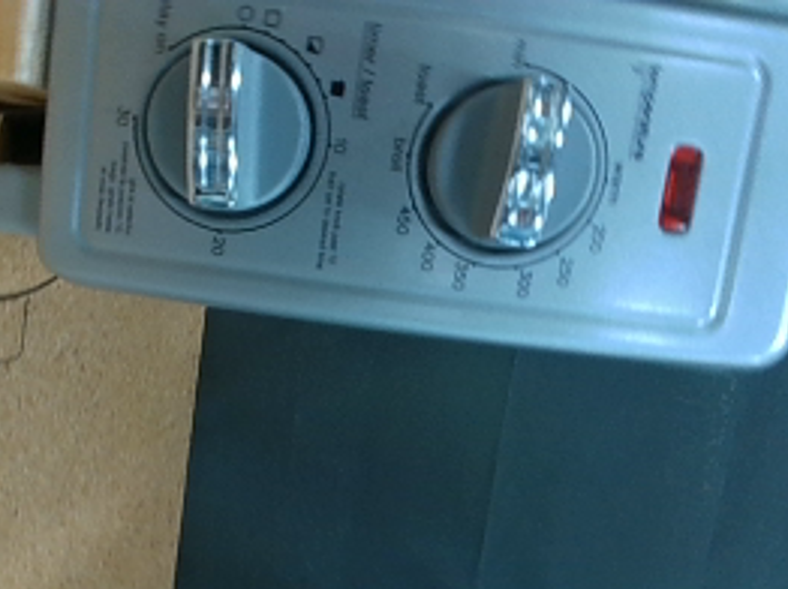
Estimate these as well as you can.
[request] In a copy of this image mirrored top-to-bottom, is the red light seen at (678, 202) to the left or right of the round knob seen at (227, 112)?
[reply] right
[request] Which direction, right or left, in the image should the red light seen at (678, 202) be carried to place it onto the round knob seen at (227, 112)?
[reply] left
